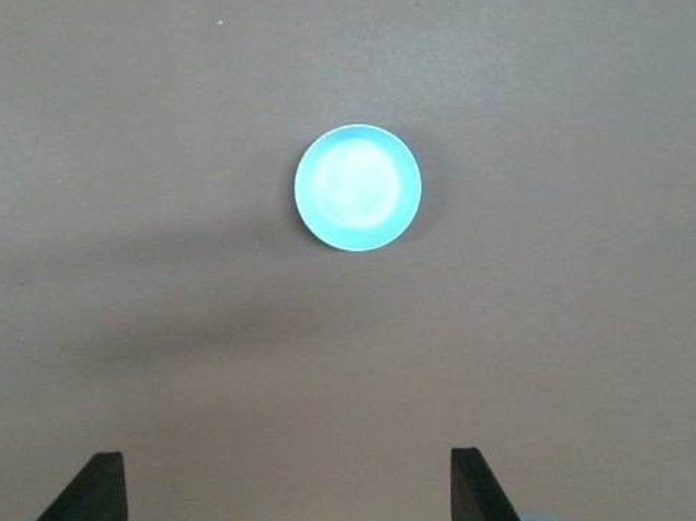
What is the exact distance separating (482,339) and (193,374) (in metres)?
0.32

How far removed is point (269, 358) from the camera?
1.976 ft

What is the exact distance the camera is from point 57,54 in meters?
0.52

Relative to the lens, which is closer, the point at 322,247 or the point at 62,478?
the point at 322,247

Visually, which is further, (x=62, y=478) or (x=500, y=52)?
(x=62, y=478)

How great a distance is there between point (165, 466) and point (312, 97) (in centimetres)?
44.1

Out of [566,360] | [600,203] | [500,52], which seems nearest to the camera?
[500,52]

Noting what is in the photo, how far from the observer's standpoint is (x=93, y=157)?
54.6cm

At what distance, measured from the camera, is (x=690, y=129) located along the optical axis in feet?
1.84

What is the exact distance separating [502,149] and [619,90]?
12.5 cm

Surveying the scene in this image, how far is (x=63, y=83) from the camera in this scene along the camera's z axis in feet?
1.74

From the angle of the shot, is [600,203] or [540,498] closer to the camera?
[600,203]

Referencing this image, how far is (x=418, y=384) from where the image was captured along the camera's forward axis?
0.61 meters

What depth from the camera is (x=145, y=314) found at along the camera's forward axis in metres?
0.58

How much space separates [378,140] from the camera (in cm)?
55.0

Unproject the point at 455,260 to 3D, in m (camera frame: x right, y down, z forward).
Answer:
(0.112, 0.000, 0.585)

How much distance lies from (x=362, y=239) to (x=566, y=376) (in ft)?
0.90

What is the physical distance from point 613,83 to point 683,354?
11.97 inches

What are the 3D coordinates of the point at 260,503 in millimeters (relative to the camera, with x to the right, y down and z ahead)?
(-102, 284, 642)

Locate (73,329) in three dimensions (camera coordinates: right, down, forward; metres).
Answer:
(-0.298, 0.074, 0.586)

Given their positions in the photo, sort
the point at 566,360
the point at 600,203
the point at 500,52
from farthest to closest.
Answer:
the point at 566,360 → the point at 600,203 → the point at 500,52

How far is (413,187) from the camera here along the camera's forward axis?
0.56 meters

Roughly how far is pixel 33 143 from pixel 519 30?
0.49 meters
